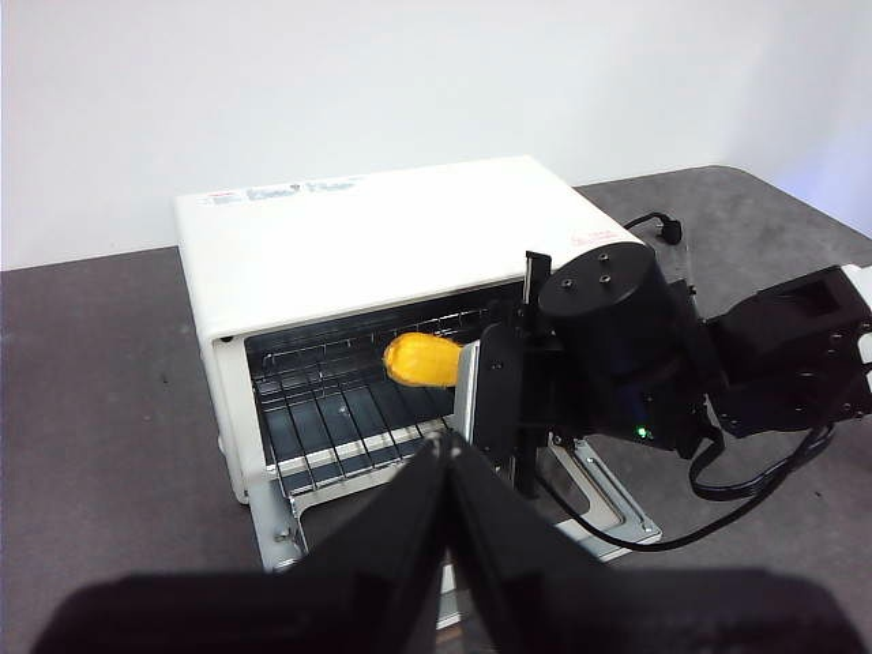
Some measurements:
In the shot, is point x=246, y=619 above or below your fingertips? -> below
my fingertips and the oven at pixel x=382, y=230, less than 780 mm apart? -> yep
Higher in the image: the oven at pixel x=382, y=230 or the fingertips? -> the oven at pixel x=382, y=230
